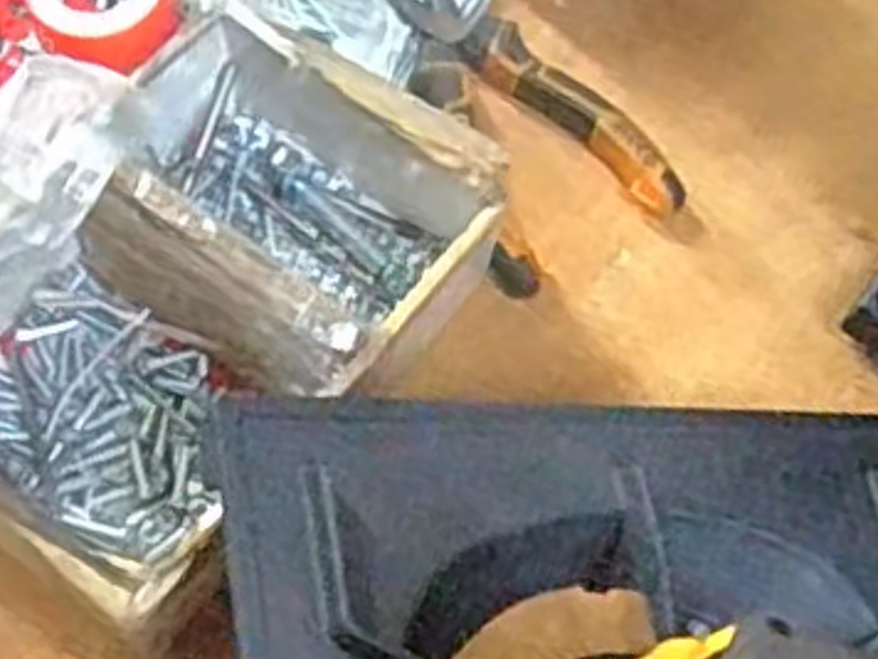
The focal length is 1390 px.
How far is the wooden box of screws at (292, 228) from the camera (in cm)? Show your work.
Edge pixels: (130, 89), (478, 278)
True size ≈ 16.0 cm
Size in the image = √((478 - 130)² + (278 - 89)²) = 396 px
Depth = focal length · true size / size in the image = 1390 · 16.0 / 396 = 56.2 cm
